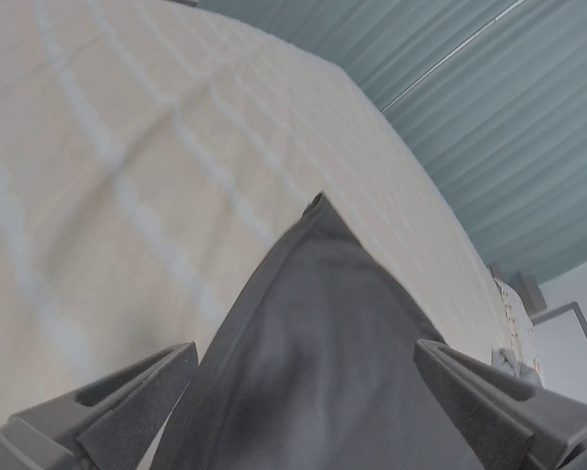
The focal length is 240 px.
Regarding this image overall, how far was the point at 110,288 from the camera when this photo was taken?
4.27 inches

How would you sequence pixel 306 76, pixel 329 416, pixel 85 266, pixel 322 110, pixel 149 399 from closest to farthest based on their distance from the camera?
pixel 149 399
pixel 85 266
pixel 329 416
pixel 322 110
pixel 306 76

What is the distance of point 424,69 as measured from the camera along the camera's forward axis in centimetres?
103.5

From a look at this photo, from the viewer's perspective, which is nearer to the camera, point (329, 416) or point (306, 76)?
point (329, 416)

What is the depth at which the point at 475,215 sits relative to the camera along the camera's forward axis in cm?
128.6

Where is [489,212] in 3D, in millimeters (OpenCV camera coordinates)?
(1255, -141, 1234)

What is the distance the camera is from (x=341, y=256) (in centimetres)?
23.5

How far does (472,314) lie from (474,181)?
3.522ft

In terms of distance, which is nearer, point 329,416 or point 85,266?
point 85,266

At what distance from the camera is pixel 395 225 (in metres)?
0.401

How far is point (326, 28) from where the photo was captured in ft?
3.780

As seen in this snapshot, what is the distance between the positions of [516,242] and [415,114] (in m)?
1.119

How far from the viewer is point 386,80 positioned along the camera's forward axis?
1.158m

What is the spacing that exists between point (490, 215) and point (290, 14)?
1851 mm

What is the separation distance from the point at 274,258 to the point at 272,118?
0.218 meters

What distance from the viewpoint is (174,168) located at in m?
0.169

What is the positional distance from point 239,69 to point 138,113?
8.91 inches

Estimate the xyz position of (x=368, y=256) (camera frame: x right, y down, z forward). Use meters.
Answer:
(0.087, 0.025, 0.268)

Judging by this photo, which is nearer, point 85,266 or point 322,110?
point 85,266

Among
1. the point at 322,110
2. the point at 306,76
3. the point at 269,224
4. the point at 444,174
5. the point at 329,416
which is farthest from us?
the point at 444,174

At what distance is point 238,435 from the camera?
0.106 meters

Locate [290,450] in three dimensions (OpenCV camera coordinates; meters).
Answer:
(-0.003, 0.133, 0.116)

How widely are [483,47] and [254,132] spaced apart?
4.854 ft
